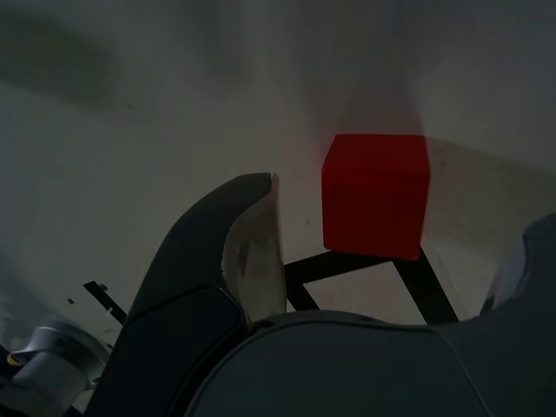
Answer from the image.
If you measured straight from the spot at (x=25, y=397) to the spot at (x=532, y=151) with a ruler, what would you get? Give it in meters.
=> 0.448m.
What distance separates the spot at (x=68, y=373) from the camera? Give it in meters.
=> 0.357m.
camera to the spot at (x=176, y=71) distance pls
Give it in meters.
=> 0.171m.
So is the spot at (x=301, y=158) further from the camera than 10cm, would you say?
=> Yes.
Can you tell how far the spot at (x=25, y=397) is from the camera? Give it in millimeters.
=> 327mm.
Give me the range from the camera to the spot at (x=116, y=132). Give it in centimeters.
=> 20.3cm.
